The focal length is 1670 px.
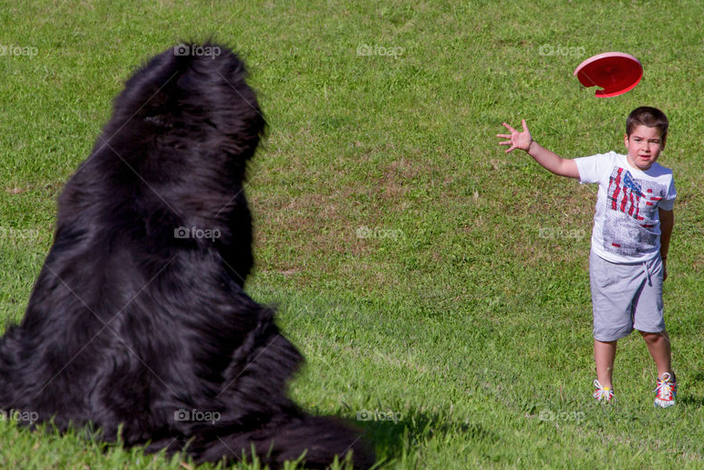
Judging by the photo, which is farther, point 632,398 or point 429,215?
point 429,215

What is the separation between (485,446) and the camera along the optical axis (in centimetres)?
872

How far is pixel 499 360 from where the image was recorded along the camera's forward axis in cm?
1567

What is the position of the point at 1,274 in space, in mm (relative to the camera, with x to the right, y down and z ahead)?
(-3087, 345, 14719)

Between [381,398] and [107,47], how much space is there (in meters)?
22.2

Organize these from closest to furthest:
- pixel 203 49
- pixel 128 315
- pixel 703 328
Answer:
pixel 128 315 → pixel 203 49 → pixel 703 328

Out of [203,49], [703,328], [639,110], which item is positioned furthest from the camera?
[703,328]

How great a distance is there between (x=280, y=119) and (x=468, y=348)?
11.6m

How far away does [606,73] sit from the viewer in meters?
14.0

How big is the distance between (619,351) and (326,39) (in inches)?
612

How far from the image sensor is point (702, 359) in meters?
16.4

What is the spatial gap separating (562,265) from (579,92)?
24.4 ft

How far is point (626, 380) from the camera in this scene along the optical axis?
607 inches

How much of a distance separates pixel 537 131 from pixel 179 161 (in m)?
18.9

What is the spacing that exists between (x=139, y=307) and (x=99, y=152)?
0.96 metres

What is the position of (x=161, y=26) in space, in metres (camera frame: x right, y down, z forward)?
(-3.68, -4.02, 32.35)

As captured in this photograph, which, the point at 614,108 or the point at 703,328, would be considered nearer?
the point at 703,328

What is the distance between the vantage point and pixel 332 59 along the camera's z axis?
2990cm

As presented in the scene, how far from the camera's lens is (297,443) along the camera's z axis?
6.40 meters

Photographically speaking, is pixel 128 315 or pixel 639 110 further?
pixel 639 110

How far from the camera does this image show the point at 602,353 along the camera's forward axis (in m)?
12.8

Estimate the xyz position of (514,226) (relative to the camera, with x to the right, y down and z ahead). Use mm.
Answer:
(2144, -108, 21990)

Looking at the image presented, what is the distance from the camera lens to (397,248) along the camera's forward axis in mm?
21387
